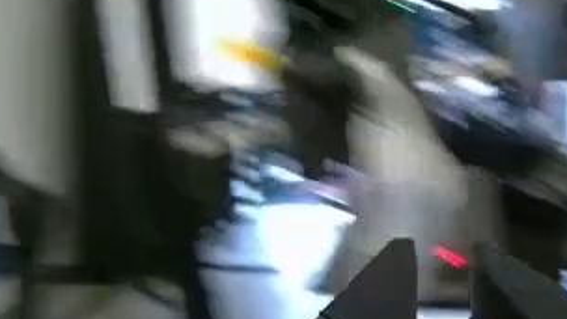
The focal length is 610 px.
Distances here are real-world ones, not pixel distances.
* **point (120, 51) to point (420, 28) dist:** 2.60 m
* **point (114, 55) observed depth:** 2.75 m
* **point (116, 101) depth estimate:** 2.81 m
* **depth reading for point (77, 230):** 3.11 m
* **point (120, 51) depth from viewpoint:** 2.75 m
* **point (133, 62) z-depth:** 2.74 m
